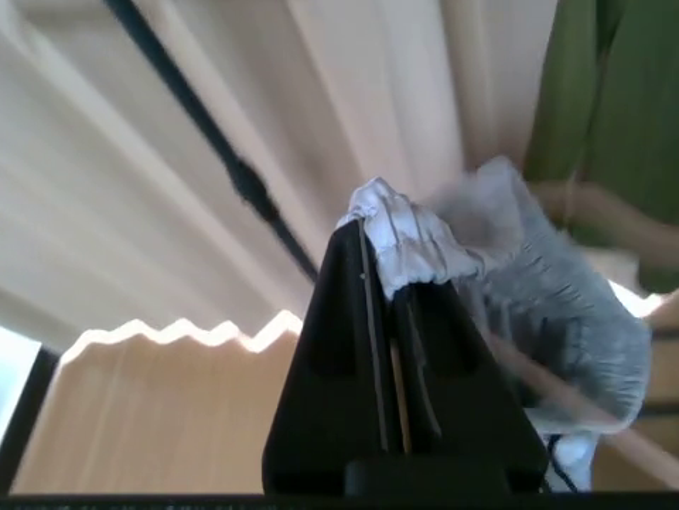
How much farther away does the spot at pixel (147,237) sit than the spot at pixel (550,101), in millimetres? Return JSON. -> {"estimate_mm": 433}
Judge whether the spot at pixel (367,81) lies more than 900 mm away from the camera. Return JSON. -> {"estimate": false}
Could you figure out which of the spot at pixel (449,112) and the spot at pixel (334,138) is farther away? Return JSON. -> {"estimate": "spot at pixel (334,138)"}
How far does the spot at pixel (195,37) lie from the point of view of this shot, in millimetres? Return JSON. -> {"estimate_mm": 527}
